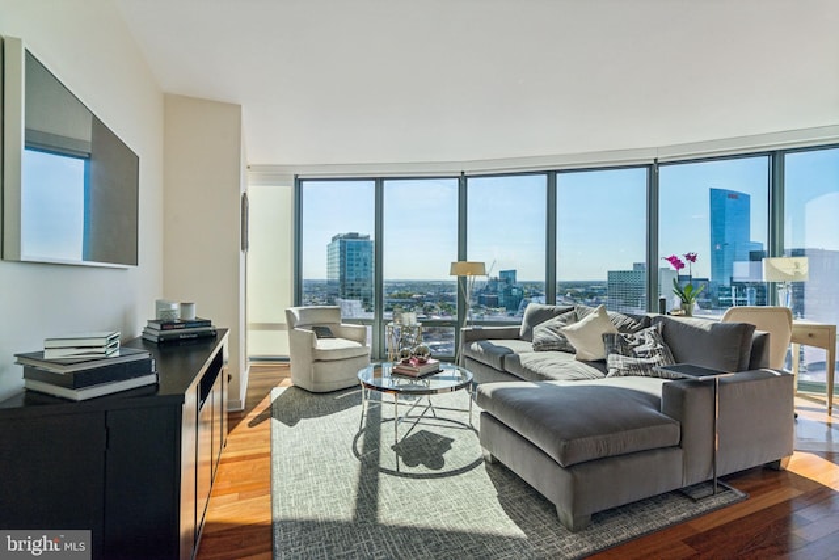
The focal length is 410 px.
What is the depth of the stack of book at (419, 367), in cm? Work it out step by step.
Opposite edges: (391, 369), (440, 367)
Physical span ≈ 37.3 cm
Span in pixels = √((440 − 391)² + (369 − 367)²) = 49 px
Distance from the camera = focal length × physical span / span in pixels = 410 × 37.3 / 49 = 312.1 cm
